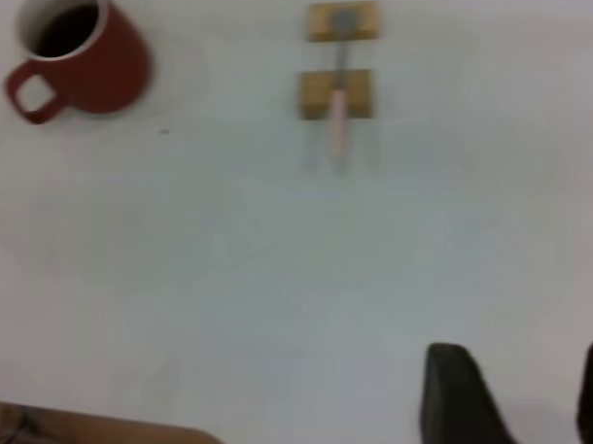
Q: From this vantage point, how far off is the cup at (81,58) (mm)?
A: 473 mm
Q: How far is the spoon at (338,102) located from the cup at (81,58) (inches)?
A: 8 in
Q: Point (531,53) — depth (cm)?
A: 52 cm
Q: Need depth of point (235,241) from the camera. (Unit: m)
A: 0.50 m
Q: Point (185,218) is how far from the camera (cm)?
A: 51 cm
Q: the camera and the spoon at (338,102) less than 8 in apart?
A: No
